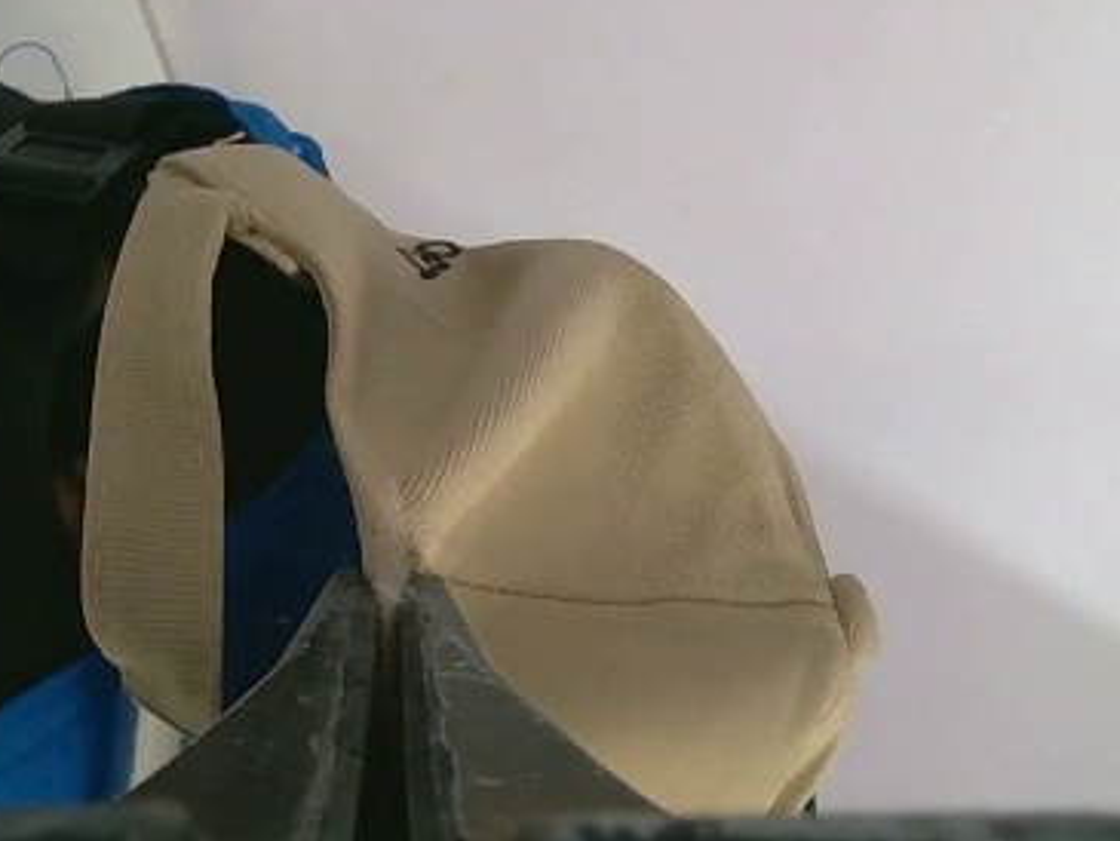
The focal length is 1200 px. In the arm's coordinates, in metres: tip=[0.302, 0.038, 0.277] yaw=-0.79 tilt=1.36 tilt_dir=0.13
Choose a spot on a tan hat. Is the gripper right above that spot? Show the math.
Tan hat: at (556, 449)
Where the gripper would land: (70, 592)
Gap right in the picture: about 0.041 m
Gap up in the picture: about 0.020 m
Picture right, in the arm's axes = (cos(yaw), sin(yaw)) = (cos(-0.79), sin(-0.79)) = (0.704, -0.710)
Picture up, in the arm's axes = (-sin(yaw), cos(yaw)) = (0.710, 0.704)
Move = gap right * picture right + gap up * picture up = 0.041 * (0.704, -0.710) + 0.020 * (0.710, 0.704) = (0.043, -0.015) m
New position = tip + move = (0.302, 0.038) + (0.043, -0.015) = (0.345, 0.023) m
Distance to move = sqrt(0.043^2 + (-0.015)^2) = 0.046 m
Lined up (within 0.02 m)? 0.046 >= 0.02, so no
